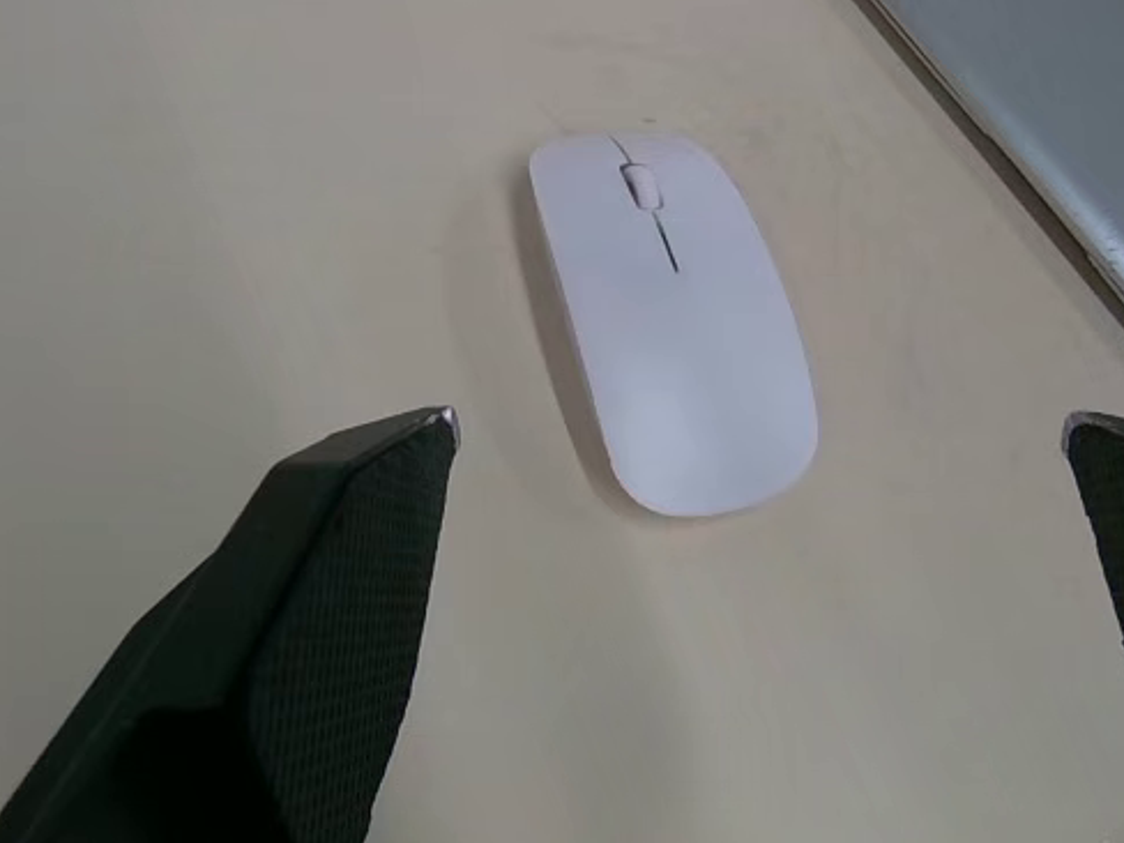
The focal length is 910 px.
Width-wise, the mouse seen at (673, 321) comes in at 56 millimetres.
The range from the camera to the mouse seen at (673, 321) is 220 millimetres.
